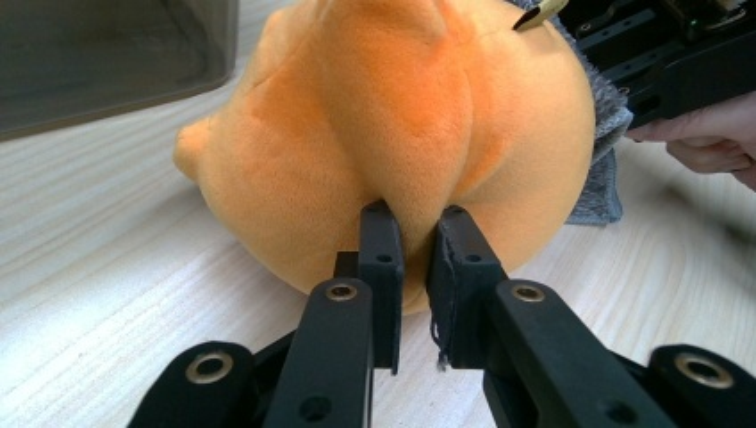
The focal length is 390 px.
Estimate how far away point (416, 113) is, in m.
0.09
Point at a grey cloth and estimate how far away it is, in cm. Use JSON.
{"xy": [596, 209], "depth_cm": 23.1}
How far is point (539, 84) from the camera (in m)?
0.12
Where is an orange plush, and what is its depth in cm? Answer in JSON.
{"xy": [405, 104], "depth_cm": 9.0}
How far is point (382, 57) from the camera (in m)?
0.09
